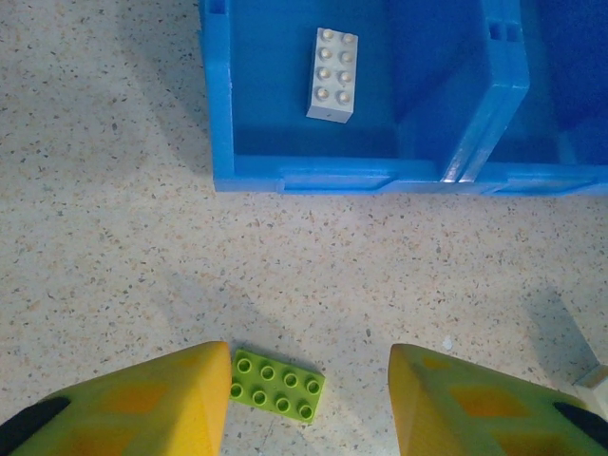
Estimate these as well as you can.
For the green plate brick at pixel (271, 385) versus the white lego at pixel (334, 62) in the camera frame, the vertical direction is down.
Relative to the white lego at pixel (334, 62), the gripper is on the left.
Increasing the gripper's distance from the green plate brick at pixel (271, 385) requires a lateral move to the right.
